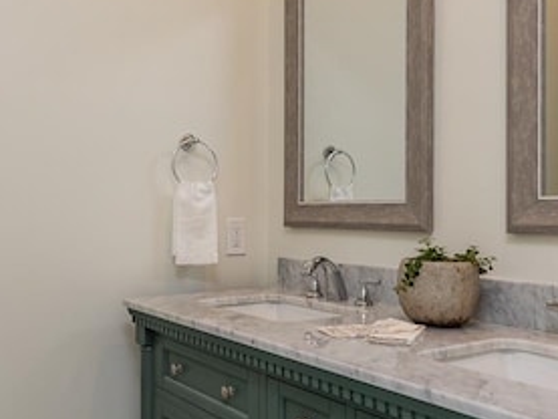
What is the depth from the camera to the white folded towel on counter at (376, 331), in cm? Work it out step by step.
Edge pixels: (317, 327), (419, 338)
Actual span across the view ≈ 20.4 cm
Apparent span = sqrt((419 - 317)^2 + (338 - 327)^2) = 103 px
Focal length ≈ 620 px
Depth = focal length * actual span / apparent span = 620 * 20.4 / 103 = 122.8 cm
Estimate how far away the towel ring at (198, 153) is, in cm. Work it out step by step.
Edge pixels: (181, 136), (181, 181)
Actual span across the view ≈ 14.0 cm
Apparent span = 181 - 136 = 45 px
Depth = focal length * actual span / apparent span = 620 * 14.0 / 45 = 192.9 cm
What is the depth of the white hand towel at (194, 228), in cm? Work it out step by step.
Edge pixels: (196, 180), (196, 266)
Actual span across the view ≈ 26.1 cm
Apparent span = 266 - 180 = 86 px
Depth = focal length * actual span / apparent span = 620 * 26.1 / 86 = 188.2 cm
